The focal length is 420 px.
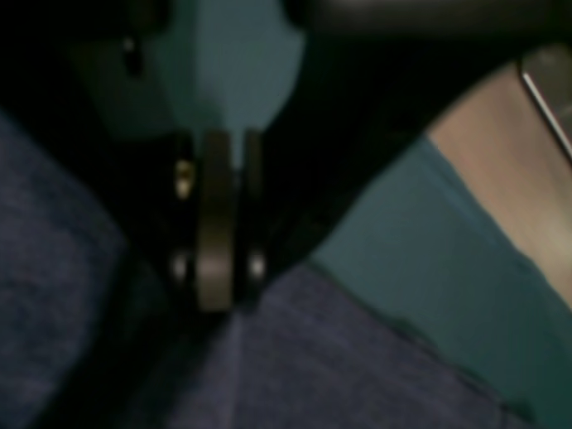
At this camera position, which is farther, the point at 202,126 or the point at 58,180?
the point at 202,126

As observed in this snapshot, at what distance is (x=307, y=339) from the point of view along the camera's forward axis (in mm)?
177

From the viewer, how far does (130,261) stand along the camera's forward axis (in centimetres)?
12.7

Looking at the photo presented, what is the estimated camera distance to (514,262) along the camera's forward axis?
14.97 inches

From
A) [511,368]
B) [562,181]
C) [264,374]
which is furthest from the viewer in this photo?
[562,181]

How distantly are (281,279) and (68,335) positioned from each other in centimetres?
8.9

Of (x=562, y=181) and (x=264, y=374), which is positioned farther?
(x=562, y=181)

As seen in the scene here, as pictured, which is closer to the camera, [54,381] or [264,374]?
[54,381]

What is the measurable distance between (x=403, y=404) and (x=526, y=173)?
374 mm

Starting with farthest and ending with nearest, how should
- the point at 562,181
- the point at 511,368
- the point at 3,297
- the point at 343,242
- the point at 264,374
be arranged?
the point at 562,181 → the point at 511,368 → the point at 343,242 → the point at 264,374 → the point at 3,297

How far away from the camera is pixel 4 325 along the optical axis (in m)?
0.100

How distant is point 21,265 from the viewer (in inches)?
4.21

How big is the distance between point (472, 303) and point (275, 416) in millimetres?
193

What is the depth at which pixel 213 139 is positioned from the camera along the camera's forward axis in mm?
105

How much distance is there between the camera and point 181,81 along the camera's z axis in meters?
0.174

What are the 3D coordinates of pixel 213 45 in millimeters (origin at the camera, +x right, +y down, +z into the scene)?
(-33, -77, 197)

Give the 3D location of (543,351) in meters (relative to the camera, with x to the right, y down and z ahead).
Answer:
(0.190, 0.104, 0.358)

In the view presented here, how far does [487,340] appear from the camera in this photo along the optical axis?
29.7cm

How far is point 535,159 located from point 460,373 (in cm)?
37.3

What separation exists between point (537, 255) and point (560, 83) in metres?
0.423

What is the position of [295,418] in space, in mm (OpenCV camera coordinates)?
(4, 77, 160)

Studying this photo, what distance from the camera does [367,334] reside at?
205 mm

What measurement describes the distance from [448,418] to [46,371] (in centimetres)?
20.0
